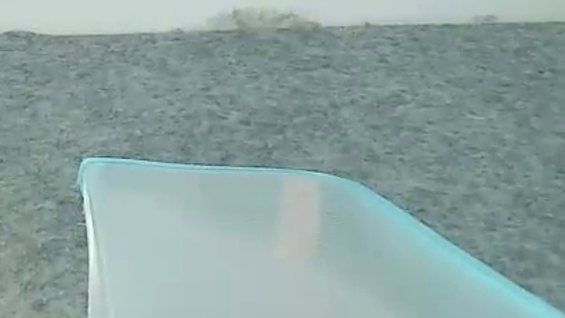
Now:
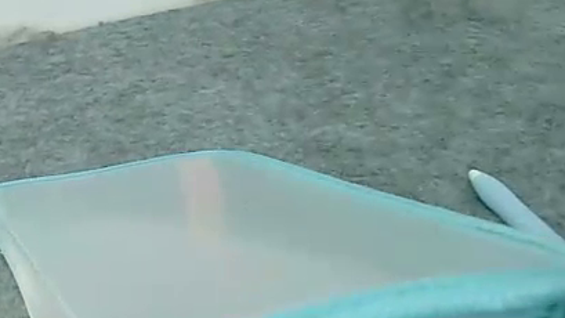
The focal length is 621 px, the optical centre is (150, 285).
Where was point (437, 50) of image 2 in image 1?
out of view
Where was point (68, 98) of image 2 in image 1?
[323, 94]
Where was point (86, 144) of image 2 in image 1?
[336, 144]
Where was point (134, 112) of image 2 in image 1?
[392, 122]
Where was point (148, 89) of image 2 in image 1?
[410, 101]
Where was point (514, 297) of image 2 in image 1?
moved
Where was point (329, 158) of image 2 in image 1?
out of view
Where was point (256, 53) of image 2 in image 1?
[538, 88]
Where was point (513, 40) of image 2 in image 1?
out of view
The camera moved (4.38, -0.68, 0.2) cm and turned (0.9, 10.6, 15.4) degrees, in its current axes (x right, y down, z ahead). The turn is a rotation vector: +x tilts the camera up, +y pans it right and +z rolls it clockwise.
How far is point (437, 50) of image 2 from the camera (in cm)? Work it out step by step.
Same point in image 1: out of view, so can't triangulate
Depth ≈ 31.8 cm
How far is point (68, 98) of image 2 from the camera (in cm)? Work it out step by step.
Same point in image 1: (323, 94)
Lens distortion: small
Corrected for the turn = (323, 94) rotated by (-0.9, -10.6, -15.4) degrees = (152, 87)
Shift in x = 152 - 68 = 84 px
Pixels from centre = 152 - 150 = 2 px
Depth = (focal length × move right - pixels from centre × move ahead) / shift = (621 × 4.38 - 2 × 0.2) / 84 = (2719.98 - 0.4) / 84 = 2719.58 / 84 = 32.4 cm
